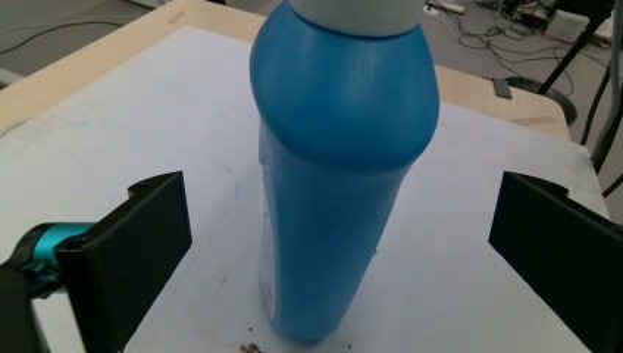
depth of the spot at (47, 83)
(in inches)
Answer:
About 13.3 in
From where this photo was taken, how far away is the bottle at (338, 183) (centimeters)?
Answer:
About 8.1 cm
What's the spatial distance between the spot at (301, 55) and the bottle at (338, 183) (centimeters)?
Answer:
About 3.2 cm
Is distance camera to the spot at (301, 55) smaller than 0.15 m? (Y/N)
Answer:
Y
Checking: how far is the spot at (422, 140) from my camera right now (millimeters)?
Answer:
About 78 mm
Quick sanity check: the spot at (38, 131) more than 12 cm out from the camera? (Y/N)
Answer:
Y
